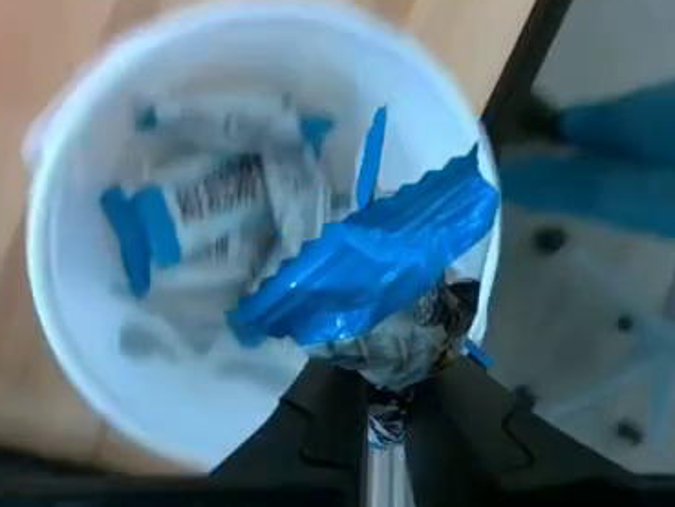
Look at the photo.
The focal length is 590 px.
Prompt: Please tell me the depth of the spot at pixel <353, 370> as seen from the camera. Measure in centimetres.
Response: 8.4 centimetres or so.

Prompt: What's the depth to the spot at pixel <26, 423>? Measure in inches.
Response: Roughly 10.9 inches.

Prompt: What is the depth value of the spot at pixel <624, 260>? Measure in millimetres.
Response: 1388 millimetres from the camera.

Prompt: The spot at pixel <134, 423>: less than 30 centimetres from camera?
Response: yes

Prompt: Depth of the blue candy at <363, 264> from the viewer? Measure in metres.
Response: 0.070 metres.

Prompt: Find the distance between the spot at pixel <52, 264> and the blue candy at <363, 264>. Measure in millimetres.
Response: Looks like 123 millimetres.

